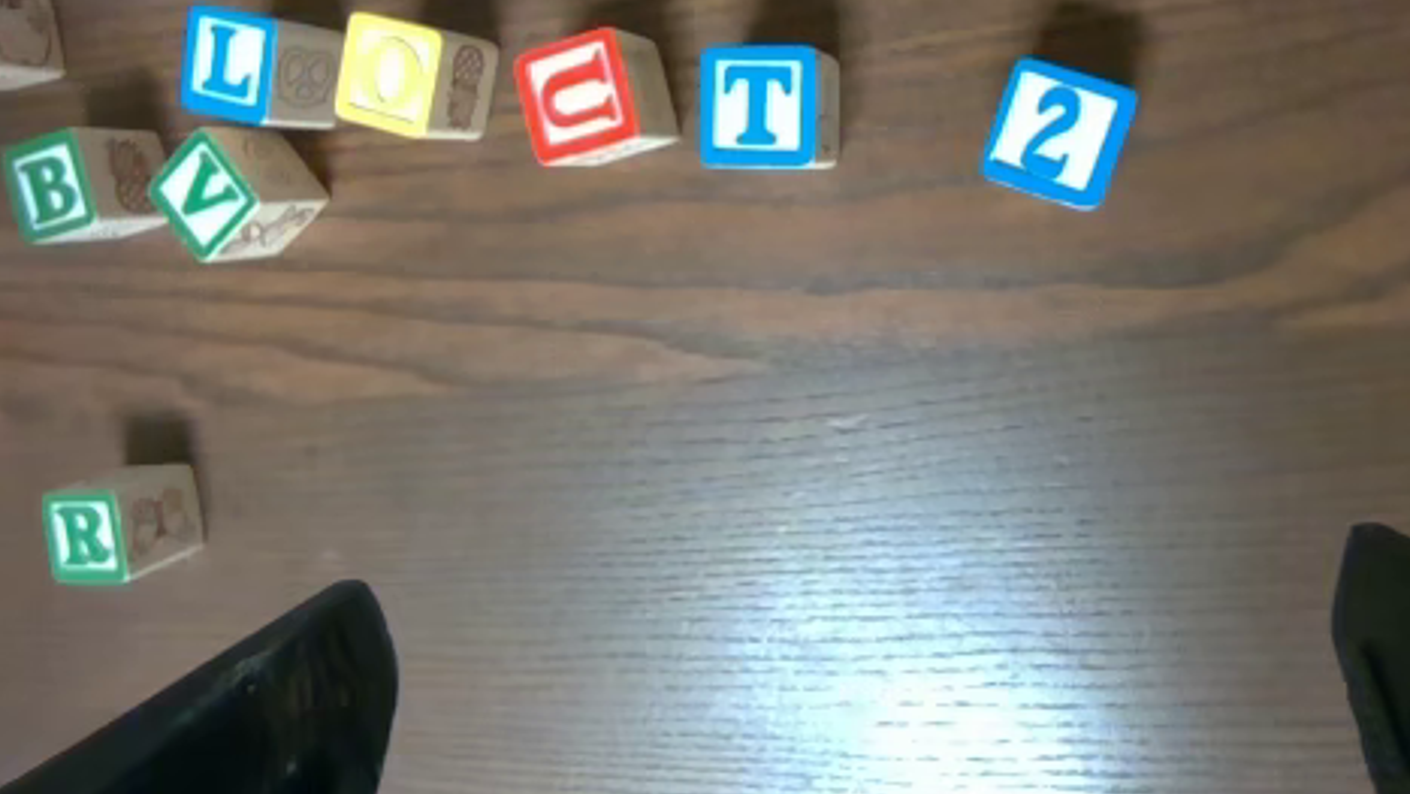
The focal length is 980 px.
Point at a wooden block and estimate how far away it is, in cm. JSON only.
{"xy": [125, 514], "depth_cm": 31.0}
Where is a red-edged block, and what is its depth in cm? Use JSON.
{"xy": [593, 92], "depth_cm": 25.6}
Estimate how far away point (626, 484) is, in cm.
30.0
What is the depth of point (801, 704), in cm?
29.5
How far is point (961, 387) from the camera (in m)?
0.275
